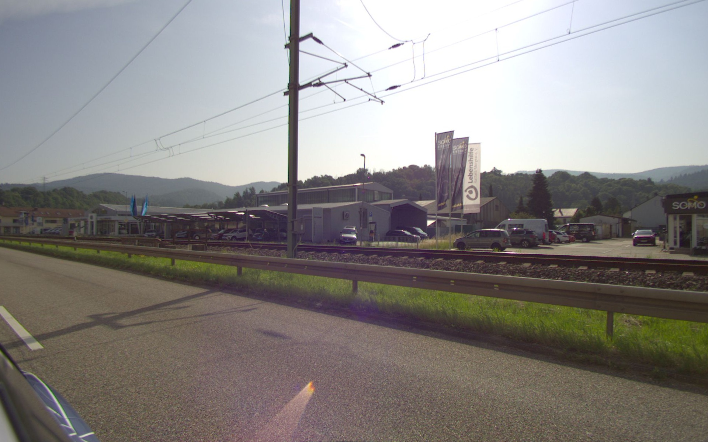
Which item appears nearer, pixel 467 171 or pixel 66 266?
pixel 66 266

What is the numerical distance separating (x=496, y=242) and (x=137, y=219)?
61.4m

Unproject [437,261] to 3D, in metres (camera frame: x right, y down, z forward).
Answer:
(2.57, 1.18, 10.66)

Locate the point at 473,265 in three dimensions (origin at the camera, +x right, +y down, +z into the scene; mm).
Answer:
(3315, 1175, 9734)

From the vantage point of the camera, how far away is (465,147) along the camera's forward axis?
2994 cm

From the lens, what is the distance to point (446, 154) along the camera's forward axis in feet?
92.3

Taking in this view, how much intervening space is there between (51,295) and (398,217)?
191ft

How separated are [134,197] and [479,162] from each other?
199 feet

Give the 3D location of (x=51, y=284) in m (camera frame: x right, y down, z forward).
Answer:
(-7.96, 1.69, 9.85)

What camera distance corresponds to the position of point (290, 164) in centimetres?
1243

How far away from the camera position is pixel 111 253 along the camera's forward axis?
17914 millimetres

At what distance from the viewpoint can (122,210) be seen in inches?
3084

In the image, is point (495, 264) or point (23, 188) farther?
point (23, 188)

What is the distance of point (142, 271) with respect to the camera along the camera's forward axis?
38.9ft

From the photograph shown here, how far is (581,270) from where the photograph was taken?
8242mm

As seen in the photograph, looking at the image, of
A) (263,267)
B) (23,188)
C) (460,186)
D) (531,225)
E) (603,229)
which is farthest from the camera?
(603,229)

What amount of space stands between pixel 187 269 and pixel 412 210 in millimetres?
54338

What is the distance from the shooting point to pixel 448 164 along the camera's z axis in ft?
91.4

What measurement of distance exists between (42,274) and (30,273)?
0.81 meters

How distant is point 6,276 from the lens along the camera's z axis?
11.7 meters

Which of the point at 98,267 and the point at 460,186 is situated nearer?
the point at 98,267

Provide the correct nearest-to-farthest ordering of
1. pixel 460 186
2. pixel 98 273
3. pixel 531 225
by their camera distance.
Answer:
pixel 98 273, pixel 460 186, pixel 531 225

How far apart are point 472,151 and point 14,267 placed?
30736mm
